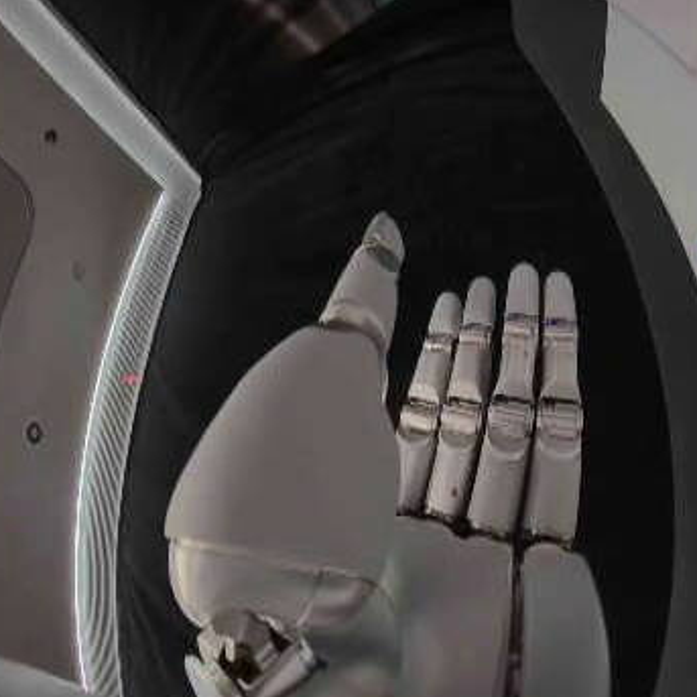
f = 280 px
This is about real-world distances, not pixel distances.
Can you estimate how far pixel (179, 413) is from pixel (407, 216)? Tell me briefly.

Between pixel (407, 216) and pixel (179, 413), the distance is 1107mm.

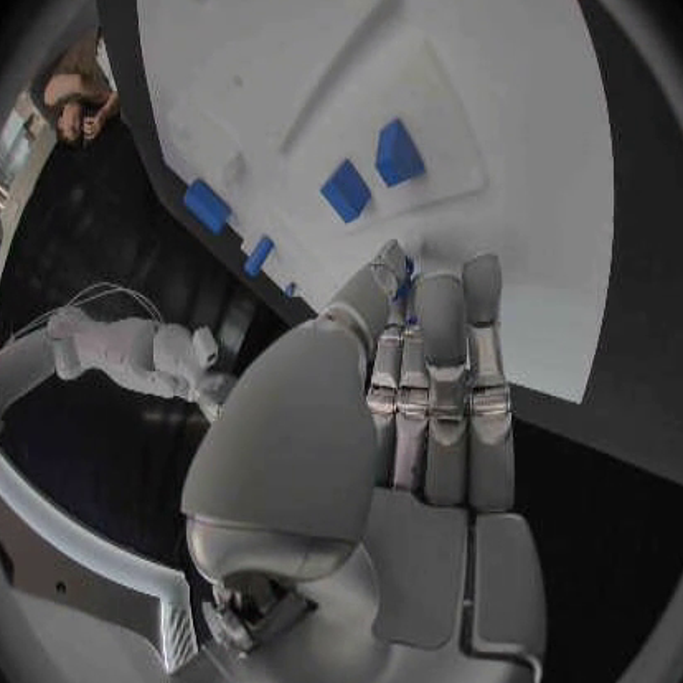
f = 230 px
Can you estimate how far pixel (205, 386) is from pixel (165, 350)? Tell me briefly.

Between pixel (165, 350) and pixel (205, 386), the distance is 87mm.

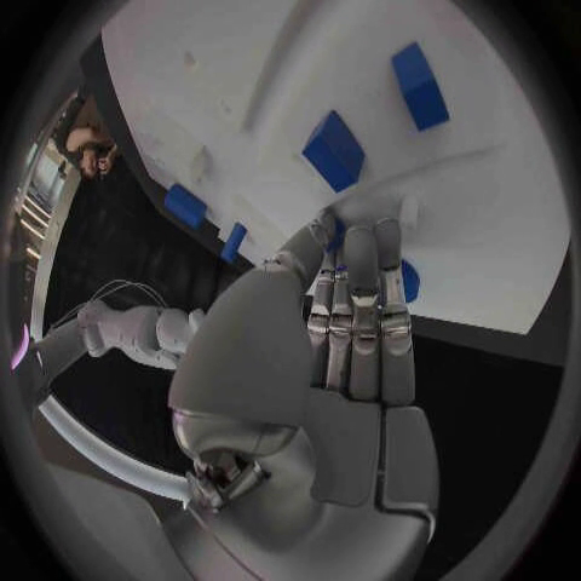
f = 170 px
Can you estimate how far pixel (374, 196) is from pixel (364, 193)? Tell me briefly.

Between pixel (364, 193) and pixel (374, 196), the distance is 6mm.

